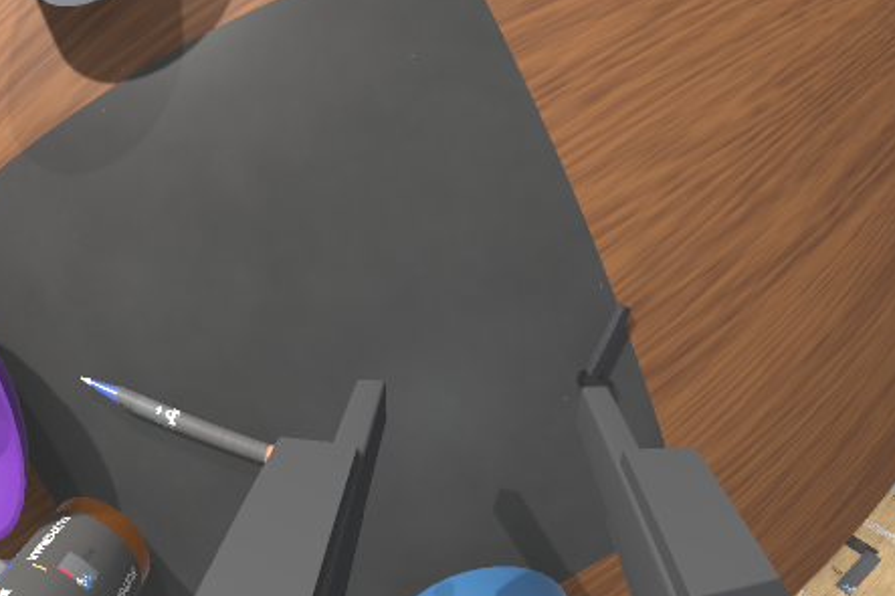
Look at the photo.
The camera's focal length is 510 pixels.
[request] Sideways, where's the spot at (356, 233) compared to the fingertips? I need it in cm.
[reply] left by 5.0
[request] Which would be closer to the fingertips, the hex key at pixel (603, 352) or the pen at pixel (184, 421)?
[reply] hex key
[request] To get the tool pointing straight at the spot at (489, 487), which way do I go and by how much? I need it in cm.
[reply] right by 0.7, down by 8.4
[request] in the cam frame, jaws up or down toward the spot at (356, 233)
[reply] up
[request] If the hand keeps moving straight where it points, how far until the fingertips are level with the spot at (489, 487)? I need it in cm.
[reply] 6.1
